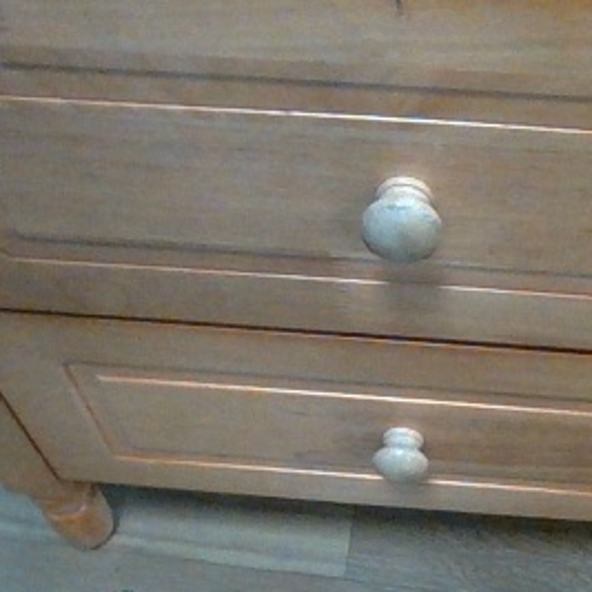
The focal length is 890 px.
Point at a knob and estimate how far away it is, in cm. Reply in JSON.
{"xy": [402, 225], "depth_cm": 28.0}
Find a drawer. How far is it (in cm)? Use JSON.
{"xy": [564, 435], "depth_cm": 41.0}
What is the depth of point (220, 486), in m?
0.484
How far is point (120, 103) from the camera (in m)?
0.264
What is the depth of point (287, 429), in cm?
42.2
